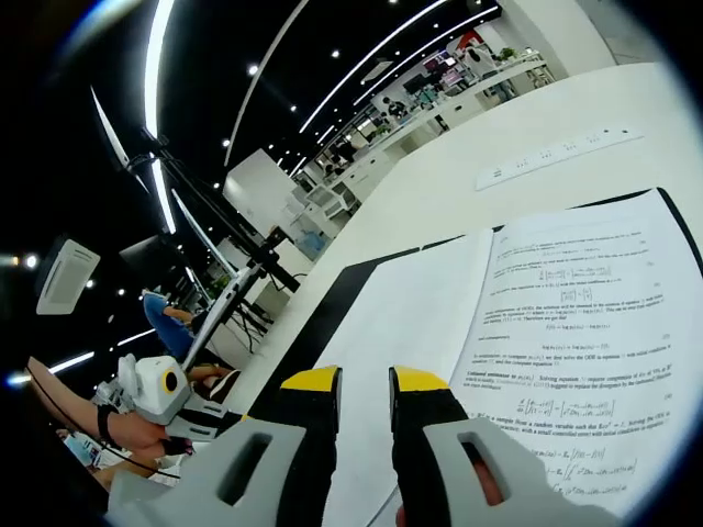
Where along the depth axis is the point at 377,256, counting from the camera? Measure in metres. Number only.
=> 0.374
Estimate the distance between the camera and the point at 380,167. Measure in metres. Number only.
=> 2.375
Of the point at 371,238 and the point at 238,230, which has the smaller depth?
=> point at 371,238
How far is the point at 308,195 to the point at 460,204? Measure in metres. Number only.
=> 3.273
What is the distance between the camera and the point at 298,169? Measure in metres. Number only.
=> 5.167
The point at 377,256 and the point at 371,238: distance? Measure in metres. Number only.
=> 0.088
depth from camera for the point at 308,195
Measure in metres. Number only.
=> 3.280
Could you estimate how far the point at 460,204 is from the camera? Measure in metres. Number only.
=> 0.295
